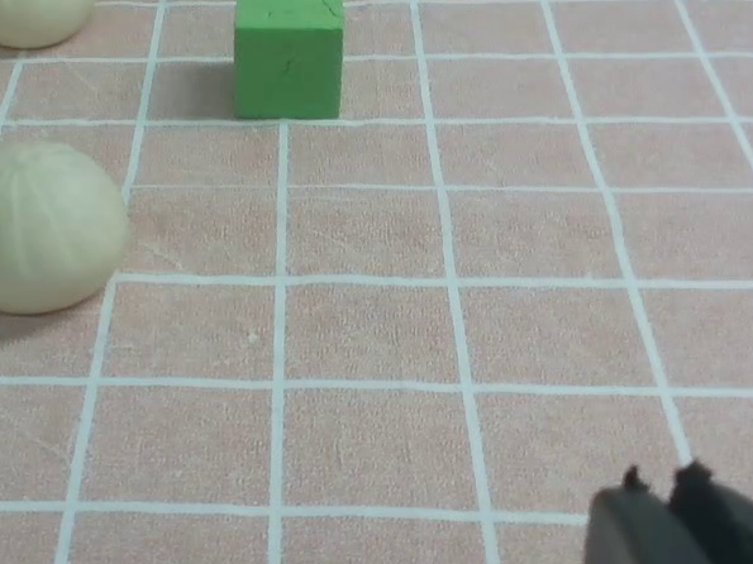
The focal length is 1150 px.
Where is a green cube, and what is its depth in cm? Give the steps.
Pixel: (291, 6)
Endpoints: (234, 48), (343, 48)
Size in pixels = 343 − 234 = 109 px
True size ≈ 3.6 cm
Distance = focal length × true size ÷ size in pixels = 1150 × 3.6 ÷ 109 = 38.0 cm
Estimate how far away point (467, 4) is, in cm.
45.0
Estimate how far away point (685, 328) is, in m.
0.32
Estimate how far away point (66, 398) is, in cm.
30.7
